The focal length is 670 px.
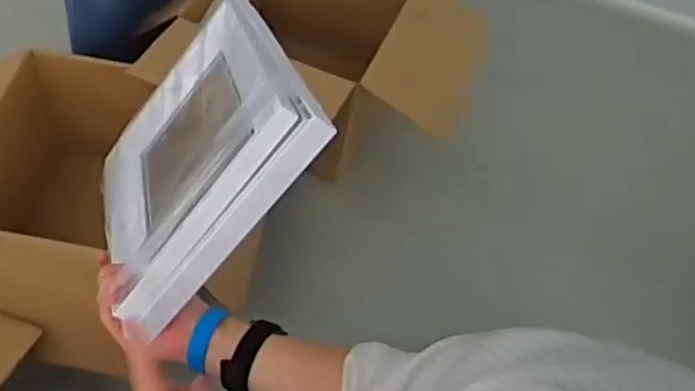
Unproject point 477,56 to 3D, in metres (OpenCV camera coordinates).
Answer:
(0.208, -0.228, 1.140)

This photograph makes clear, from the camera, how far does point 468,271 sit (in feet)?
4.25

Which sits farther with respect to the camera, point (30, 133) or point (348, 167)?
point (348, 167)

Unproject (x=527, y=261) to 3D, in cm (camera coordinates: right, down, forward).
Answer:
(29.5, 11.0, 117.6)

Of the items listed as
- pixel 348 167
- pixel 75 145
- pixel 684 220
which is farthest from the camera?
pixel 348 167

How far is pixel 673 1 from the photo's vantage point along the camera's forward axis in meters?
0.96

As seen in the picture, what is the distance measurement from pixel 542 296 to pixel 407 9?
54.5cm

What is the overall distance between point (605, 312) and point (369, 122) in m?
0.53

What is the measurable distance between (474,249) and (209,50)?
27.48 inches

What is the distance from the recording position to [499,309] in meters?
1.26

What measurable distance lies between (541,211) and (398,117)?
1.072 ft

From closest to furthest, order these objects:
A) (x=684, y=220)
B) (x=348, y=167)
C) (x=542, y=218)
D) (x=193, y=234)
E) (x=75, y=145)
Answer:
(x=193, y=234) → (x=684, y=220) → (x=542, y=218) → (x=75, y=145) → (x=348, y=167)

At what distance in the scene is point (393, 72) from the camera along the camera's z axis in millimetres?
1269

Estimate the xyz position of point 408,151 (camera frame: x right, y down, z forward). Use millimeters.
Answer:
(112, -84, 1315)

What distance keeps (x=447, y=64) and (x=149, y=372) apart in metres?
0.84

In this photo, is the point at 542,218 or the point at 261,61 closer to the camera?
the point at 261,61

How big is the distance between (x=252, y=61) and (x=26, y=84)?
2.459ft

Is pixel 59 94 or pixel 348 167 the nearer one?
pixel 59 94

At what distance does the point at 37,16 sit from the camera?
8.272 ft

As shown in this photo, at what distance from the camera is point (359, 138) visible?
1352 mm

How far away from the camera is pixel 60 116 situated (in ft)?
3.97

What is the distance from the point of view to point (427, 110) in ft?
4.10

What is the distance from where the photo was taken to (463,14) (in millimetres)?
1130
